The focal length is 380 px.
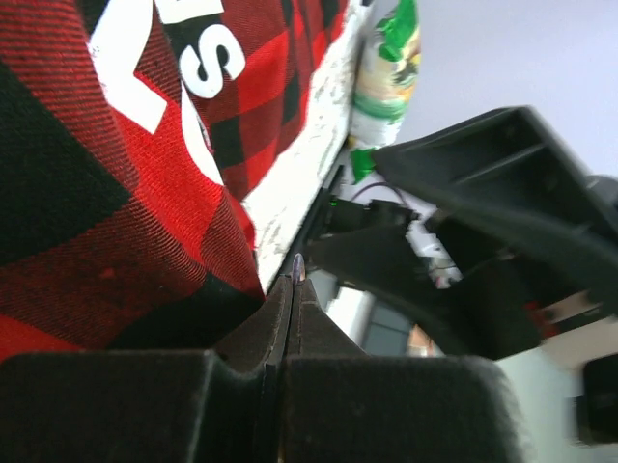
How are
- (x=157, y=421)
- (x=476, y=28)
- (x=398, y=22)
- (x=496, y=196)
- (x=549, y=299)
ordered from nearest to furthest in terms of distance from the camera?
1. (x=157, y=421)
2. (x=496, y=196)
3. (x=549, y=299)
4. (x=398, y=22)
5. (x=476, y=28)

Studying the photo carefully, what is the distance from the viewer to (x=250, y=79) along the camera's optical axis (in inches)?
7.97

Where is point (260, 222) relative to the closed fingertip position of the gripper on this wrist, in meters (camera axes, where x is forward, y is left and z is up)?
(0.202, 0.041, 0.032)

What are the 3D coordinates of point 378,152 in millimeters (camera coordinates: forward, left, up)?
(154, -27, 34)

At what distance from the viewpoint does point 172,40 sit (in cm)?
14.5

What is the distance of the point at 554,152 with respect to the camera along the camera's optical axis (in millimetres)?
163

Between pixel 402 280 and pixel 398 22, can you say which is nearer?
pixel 402 280

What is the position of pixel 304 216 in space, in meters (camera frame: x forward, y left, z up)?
(0.517, 0.009, 0.027)

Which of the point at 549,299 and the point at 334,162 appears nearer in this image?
the point at 549,299

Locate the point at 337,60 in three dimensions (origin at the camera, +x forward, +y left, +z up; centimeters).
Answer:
(46.5, -3.2, 21.7)

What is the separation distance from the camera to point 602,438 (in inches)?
6.59

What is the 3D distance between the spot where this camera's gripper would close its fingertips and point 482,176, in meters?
0.091

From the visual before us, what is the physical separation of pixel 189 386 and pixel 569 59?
79.0cm

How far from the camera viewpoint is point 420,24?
64.8 centimetres

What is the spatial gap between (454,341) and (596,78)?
65.6cm

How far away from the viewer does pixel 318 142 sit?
18.82 inches

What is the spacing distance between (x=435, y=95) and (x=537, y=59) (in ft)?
0.569

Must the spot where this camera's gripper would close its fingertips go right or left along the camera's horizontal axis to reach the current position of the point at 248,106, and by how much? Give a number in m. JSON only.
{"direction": "left", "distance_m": 0.029}

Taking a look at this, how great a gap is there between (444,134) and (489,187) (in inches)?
1.21

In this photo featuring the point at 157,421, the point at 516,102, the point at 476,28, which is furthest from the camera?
the point at 516,102

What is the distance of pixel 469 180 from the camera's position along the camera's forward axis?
0.157m

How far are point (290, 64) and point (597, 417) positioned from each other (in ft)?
0.838

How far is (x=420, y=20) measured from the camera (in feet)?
2.112

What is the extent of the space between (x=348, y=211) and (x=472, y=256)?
15.60 inches

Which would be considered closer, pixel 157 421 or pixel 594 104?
pixel 157 421

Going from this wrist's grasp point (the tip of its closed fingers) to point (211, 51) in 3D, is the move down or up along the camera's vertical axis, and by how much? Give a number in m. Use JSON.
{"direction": "up", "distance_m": 0.102}

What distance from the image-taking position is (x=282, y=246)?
0.450m
